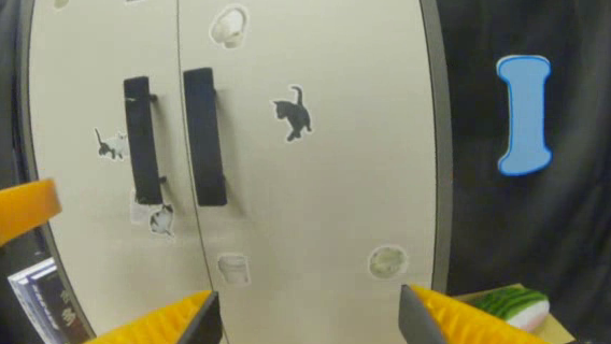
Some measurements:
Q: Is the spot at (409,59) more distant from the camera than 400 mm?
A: nope
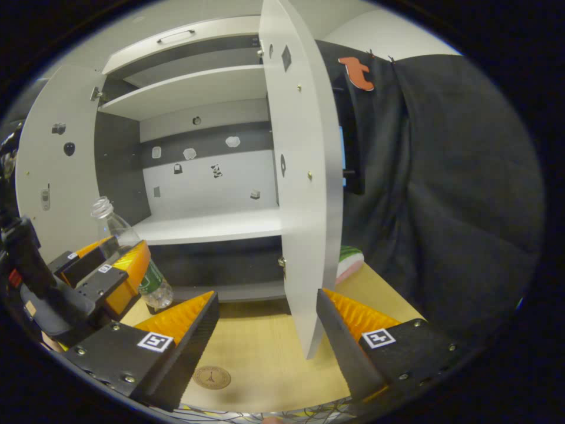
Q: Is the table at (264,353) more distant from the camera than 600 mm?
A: nope
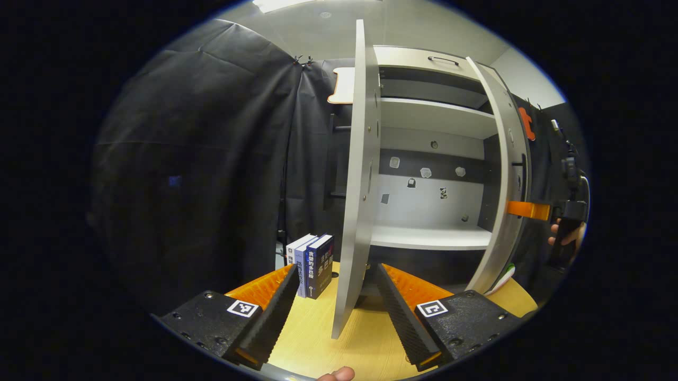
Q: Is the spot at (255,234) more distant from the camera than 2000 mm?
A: nope
